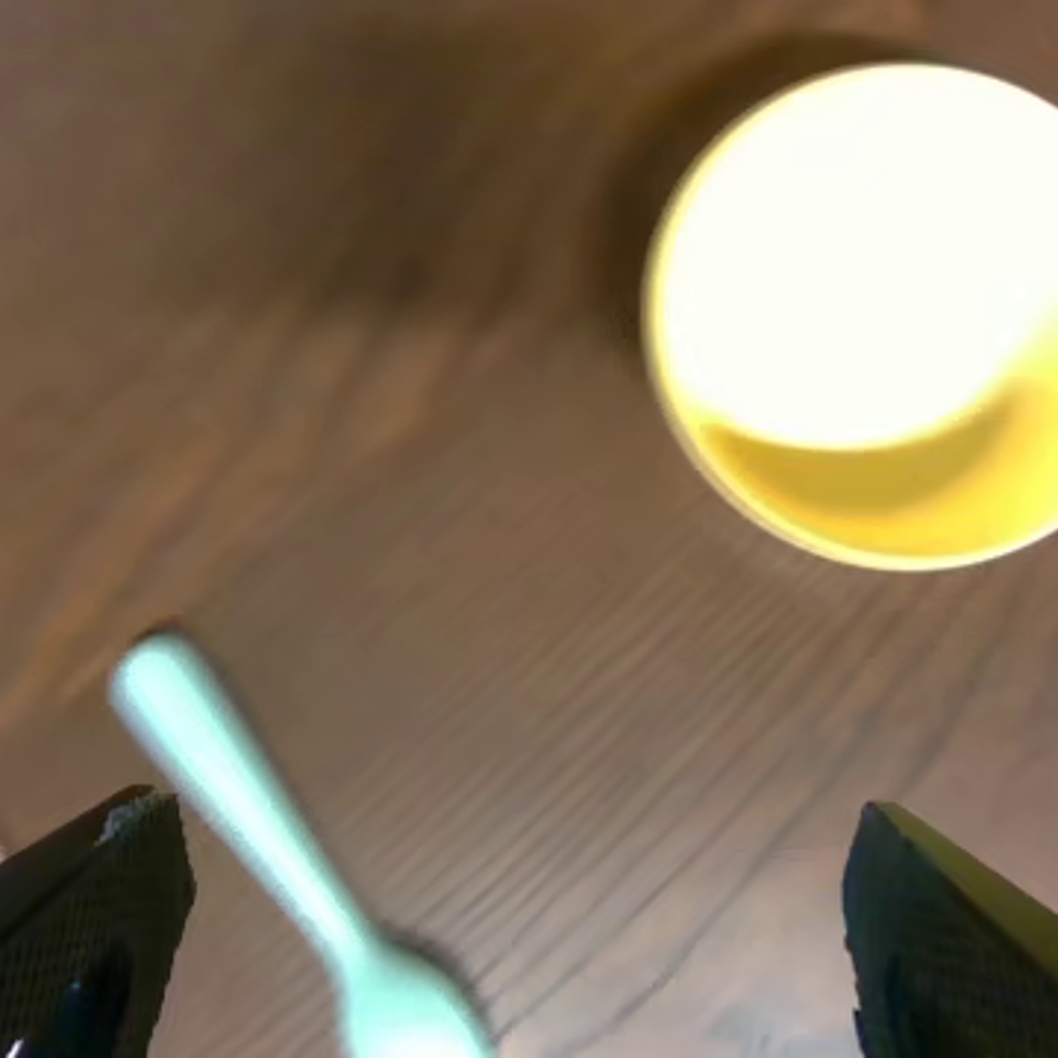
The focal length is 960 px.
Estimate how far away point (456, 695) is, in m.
0.270
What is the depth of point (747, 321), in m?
0.267
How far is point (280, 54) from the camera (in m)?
0.286
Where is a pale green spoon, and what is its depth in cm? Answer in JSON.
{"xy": [174, 715], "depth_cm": 27.0}
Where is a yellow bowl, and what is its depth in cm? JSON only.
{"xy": [912, 295], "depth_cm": 26.6}
